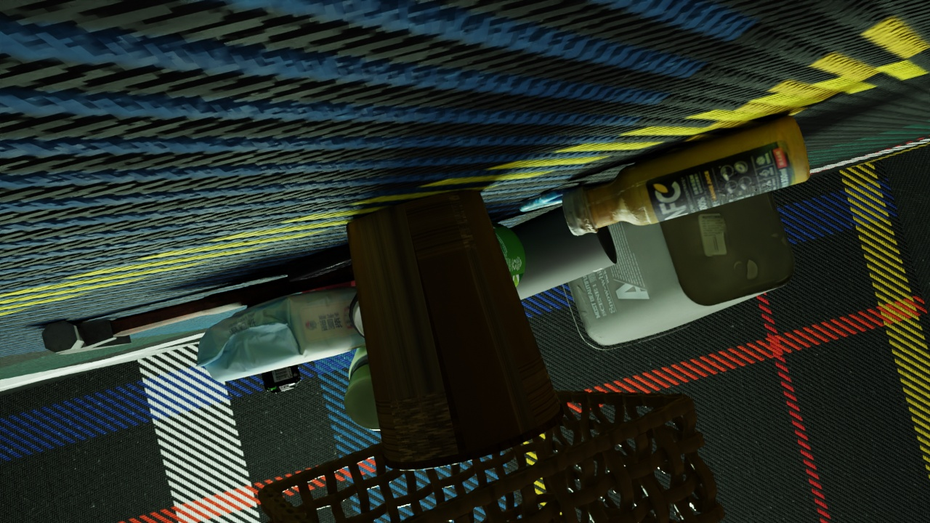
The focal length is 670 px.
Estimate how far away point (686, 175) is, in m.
0.516
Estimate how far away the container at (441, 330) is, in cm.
47.9
